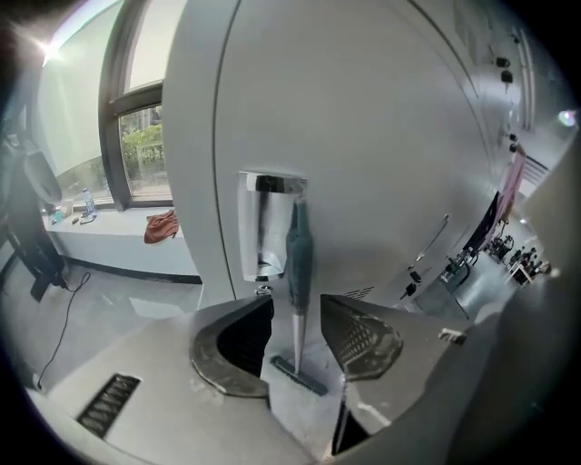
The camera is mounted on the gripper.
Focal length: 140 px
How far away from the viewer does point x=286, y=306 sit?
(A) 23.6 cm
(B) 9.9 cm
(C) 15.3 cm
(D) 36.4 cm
C
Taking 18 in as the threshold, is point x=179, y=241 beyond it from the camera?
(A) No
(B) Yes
B
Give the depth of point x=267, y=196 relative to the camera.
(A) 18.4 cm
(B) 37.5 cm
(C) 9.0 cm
C
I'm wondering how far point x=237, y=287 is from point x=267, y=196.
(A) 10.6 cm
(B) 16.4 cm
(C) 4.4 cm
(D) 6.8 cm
A
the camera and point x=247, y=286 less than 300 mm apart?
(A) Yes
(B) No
A
